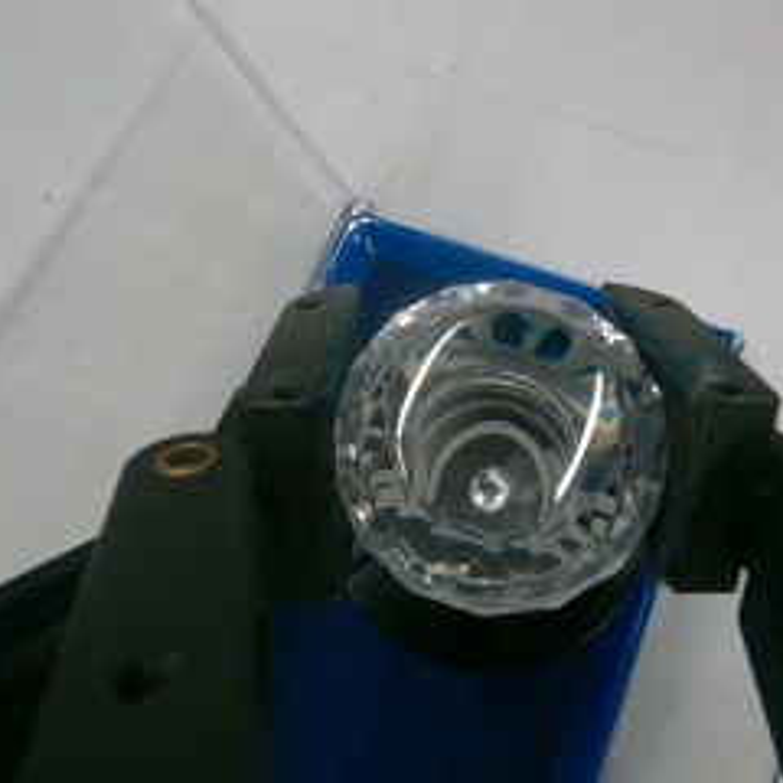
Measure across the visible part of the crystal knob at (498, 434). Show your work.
Physical span ~ 4.5 cm
Endpoints: (485, 286), (515, 611)
Span in the image = sqrt((515 - 485)**2 + (611 - 286)**2) = 326 px
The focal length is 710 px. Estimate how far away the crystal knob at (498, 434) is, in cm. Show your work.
Depth = focal length * physical span / span in the image = 710 * 4.5 / 326 = 9.8 cm
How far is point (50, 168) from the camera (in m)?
0.180
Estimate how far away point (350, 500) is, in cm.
8.8
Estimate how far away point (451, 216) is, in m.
0.168
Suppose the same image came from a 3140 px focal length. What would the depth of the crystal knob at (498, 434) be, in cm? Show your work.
Depth = focal length * physical span / span in the image = 3140 * 4.5 / 326 = 43.3 cm
